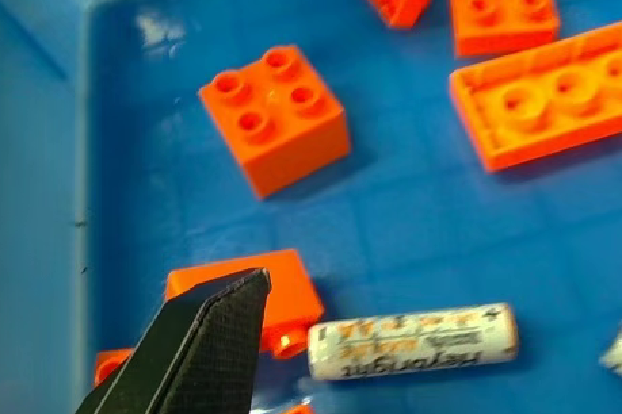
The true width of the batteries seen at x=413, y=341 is 14 mm.
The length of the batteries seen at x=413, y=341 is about 51 mm.
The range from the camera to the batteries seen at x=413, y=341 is 130 mm.
